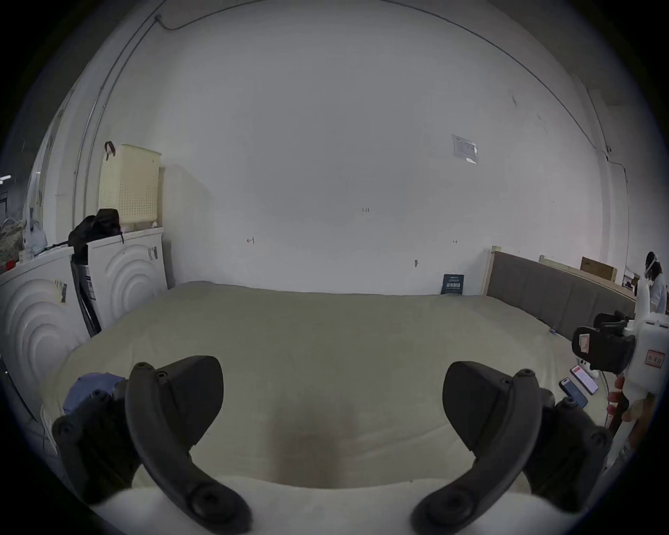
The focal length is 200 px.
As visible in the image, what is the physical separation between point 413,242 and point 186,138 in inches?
63.51

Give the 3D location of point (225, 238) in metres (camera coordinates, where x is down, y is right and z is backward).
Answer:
(-0.176, -0.642, -1.041)

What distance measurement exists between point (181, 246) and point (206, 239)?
22.0 cm

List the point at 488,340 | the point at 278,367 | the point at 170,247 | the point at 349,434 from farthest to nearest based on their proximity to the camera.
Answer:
the point at 170,247 > the point at 488,340 > the point at 278,367 > the point at 349,434

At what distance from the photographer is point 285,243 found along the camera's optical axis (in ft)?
3.497

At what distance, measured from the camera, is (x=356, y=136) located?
94.0 cm

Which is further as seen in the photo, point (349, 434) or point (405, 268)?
point (405, 268)

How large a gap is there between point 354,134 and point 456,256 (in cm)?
97.7

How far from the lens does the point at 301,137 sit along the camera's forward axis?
3.041 feet

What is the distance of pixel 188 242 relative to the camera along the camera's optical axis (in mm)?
1032

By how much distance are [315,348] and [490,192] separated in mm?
1471

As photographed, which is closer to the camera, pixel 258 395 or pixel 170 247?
pixel 258 395

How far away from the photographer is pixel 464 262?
1147 mm

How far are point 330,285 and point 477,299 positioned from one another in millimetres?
916

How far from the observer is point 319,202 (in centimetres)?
102.3

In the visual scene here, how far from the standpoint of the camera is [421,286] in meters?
1.168

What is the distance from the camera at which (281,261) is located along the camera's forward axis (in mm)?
1087

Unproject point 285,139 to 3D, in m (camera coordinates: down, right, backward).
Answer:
(-0.717, -0.273, -0.924)

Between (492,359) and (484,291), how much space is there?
2.839 ft

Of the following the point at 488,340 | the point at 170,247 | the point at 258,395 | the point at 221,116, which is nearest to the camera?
the point at 258,395

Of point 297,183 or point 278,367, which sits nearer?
point 278,367

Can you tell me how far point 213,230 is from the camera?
40.38 inches

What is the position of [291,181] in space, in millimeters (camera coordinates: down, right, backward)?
(-471, -233, -987)
